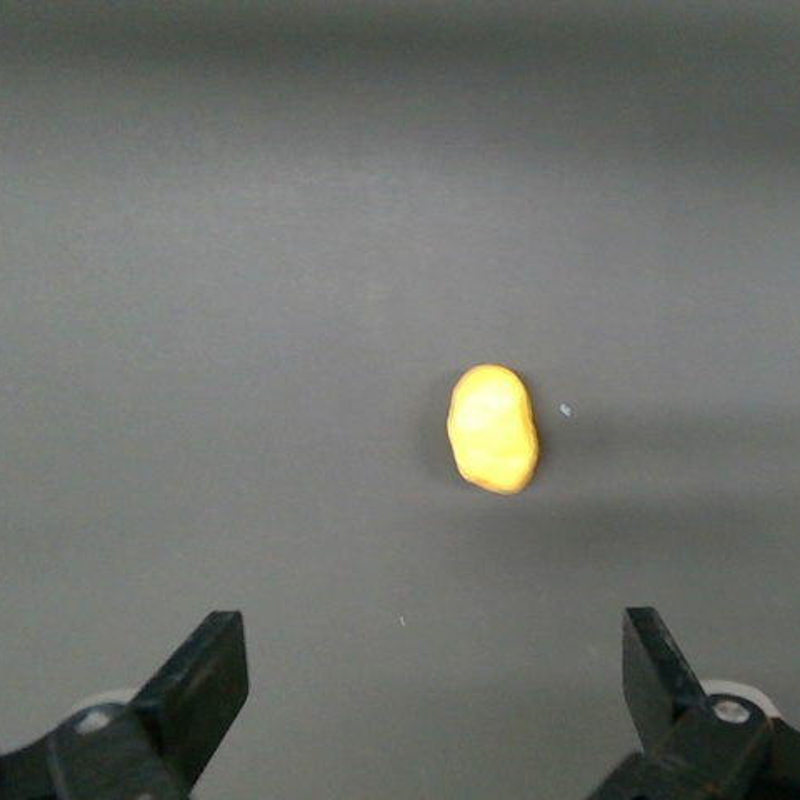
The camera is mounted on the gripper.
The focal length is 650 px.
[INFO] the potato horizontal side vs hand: Right.
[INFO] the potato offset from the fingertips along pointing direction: 11.6 inches.
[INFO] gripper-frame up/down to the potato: Up: 0.8 inches.
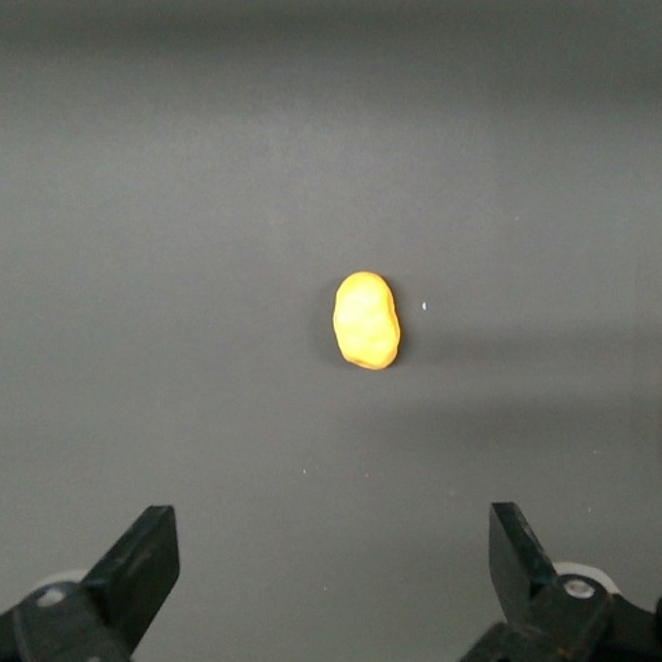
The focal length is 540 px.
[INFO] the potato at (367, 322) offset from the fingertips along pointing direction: 13.1 inches.
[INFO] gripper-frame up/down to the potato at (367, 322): Up: 1.8 inches.
